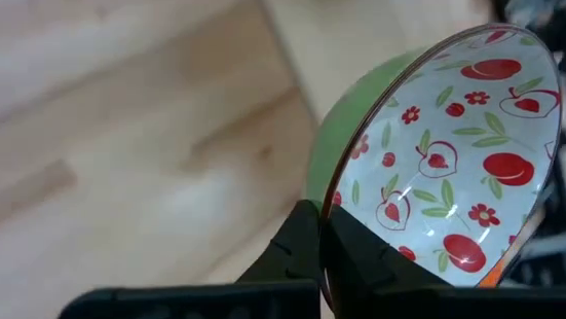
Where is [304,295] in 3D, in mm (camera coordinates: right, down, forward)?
(2, 15, 36)

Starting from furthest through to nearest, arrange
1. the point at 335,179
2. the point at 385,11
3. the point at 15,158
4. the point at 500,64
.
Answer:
the point at 385,11, the point at 15,158, the point at 500,64, the point at 335,179

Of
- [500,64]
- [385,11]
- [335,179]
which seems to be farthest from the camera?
[385,11]

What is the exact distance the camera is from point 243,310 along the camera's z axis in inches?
1.41

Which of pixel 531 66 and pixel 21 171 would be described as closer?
pixel 531 66

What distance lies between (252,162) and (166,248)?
0.130m

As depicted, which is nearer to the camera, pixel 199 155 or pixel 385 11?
pixel 199 155

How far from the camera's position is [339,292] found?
79mm

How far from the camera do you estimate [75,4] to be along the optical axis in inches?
11.92

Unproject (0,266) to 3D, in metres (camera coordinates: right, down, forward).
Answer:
(-0.231, 0.087, 0.276)

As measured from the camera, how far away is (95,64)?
0.311 meters

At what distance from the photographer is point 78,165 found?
0.997ft

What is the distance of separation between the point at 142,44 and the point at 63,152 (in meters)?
0.123

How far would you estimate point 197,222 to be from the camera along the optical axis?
358mm

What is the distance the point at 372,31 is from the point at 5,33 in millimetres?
429

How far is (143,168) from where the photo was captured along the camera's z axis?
332mm

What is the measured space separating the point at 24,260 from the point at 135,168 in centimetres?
11.5

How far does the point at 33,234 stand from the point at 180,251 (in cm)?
12.7

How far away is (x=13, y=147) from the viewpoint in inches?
11.07

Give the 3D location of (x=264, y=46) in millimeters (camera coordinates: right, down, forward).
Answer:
(-22, -136, 404)

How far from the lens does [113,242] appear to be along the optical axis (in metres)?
0.318

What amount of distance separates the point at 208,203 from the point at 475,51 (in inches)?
11.76

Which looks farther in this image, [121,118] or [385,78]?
[121,118]
